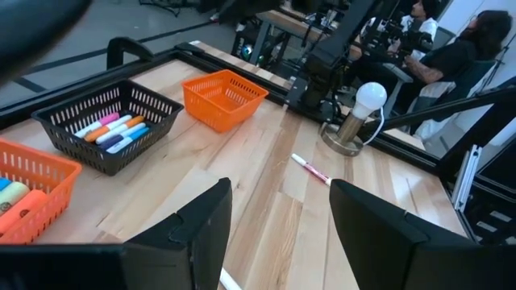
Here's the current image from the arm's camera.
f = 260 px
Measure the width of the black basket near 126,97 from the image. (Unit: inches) 5.9in
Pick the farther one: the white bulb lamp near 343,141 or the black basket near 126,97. The white bulb lamp
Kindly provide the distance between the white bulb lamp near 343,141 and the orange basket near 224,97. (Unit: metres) 0.279m
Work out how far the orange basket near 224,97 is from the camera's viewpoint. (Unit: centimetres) 57.8cm
